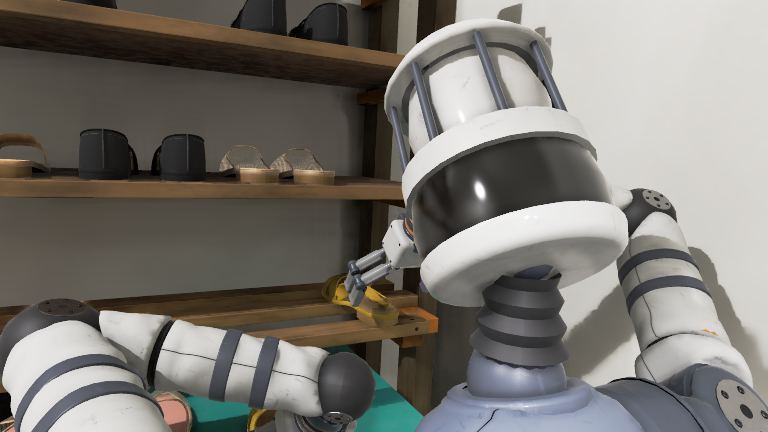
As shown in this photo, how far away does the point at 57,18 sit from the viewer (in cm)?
60.5

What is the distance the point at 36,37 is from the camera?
0.773 meters

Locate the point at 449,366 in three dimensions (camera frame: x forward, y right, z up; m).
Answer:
(1.352, 0.179, -0.411)

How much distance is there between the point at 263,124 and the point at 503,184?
0.900m

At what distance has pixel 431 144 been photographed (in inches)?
13.58

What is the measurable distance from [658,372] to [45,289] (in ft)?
3.441

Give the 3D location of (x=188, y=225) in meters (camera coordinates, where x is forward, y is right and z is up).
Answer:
(1.072, -0.423, -0.021)

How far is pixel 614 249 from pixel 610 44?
27.40 inches

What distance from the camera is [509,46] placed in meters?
0.426

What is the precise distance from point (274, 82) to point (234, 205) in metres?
0.291

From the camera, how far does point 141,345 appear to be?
0.453m

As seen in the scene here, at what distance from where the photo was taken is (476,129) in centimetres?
32.7

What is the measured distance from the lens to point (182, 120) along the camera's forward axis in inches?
40.92

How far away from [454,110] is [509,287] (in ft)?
0.436

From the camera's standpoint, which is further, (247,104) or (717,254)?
(247,104)

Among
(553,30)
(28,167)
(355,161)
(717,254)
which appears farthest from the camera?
(355,161)

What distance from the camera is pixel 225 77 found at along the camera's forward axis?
1.067 meters

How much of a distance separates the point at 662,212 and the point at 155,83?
0.941m

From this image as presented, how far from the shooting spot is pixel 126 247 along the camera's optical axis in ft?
3.354

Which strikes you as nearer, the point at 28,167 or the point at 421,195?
the point at 421,195

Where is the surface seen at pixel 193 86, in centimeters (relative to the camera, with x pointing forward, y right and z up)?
(104.1, -40.1, 27.2)

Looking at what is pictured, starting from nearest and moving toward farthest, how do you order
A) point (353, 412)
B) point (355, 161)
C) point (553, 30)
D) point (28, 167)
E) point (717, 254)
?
point (353, 412)
point (28, 167)
point (717, 254)
point (553, 30)
point (355, 161)
